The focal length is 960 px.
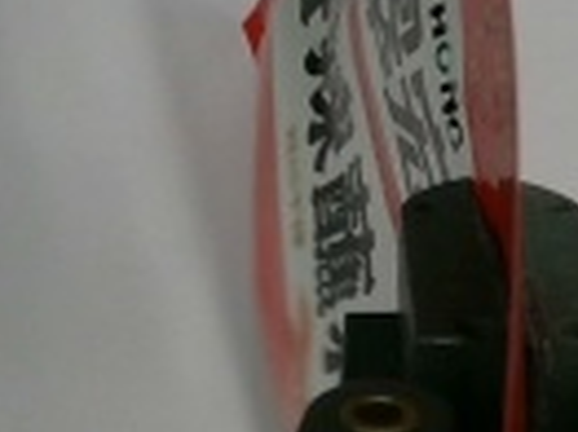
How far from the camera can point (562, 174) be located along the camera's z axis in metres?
0.277

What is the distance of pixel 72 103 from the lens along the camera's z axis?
28.7cm

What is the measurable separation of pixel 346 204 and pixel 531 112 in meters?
0.132

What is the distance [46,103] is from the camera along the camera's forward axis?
0.287 m

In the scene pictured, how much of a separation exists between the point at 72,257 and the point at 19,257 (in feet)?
0.048

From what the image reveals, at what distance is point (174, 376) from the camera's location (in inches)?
10.52

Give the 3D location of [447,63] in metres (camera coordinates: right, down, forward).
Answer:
(0.019, -0.018, 0.110)

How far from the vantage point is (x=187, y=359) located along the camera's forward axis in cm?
26.8

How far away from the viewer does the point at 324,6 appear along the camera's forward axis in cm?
17.7

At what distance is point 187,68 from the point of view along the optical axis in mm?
288

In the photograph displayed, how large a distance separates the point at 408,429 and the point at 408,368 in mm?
12

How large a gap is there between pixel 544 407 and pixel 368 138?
0.086 m

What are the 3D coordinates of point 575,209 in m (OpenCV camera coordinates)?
(0.032, -0.001, 0.105)

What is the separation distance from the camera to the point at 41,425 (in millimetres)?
266

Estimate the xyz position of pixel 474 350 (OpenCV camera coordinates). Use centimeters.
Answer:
(1.6, 1.1, 8.0)

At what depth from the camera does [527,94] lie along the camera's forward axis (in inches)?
11.18
